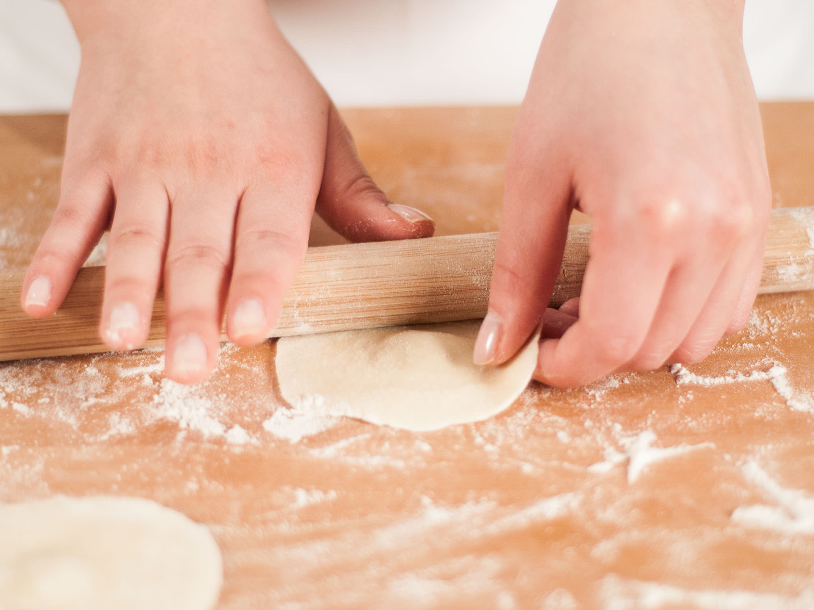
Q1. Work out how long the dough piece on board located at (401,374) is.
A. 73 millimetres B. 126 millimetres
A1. A.

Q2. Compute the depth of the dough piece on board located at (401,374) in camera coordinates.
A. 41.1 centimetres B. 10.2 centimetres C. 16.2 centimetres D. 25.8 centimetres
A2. D.

